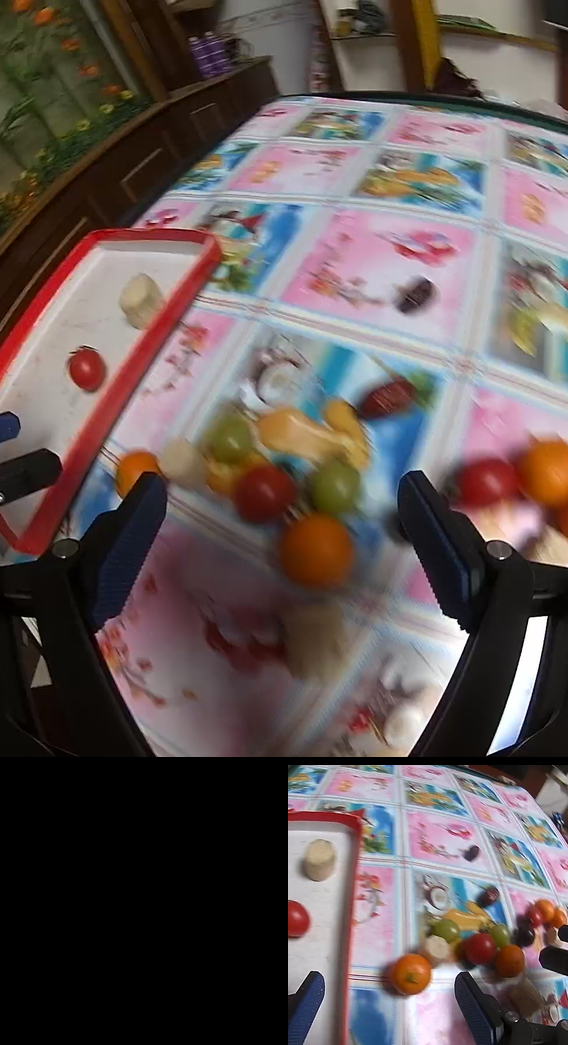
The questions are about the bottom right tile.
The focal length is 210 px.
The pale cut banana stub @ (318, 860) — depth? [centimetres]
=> roughly 18.3 centimetres
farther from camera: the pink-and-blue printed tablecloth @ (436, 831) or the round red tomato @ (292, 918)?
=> the pink-and-blue printed tablecloth
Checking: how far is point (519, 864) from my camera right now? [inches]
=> roughly 13.7 inches
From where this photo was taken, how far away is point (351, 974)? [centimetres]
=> roughly 16.5 centimetres
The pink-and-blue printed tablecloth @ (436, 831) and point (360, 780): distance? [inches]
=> roughly 8.0 inches
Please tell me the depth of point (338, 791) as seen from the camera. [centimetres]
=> roughly 31.1 centimetres
